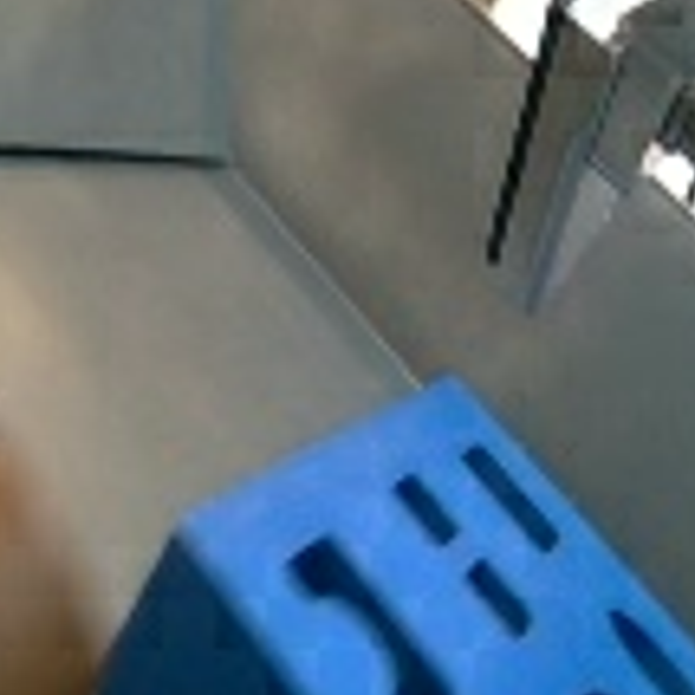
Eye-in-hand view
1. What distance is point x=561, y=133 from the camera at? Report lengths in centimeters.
11.9 cm
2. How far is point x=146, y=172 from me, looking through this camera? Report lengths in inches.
21.4 in
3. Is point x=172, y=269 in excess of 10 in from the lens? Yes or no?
yes
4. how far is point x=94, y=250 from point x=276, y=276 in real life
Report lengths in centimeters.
13.6 cm
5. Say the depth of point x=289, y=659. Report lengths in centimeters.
26.4 cm
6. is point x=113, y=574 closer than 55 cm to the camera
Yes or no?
yes
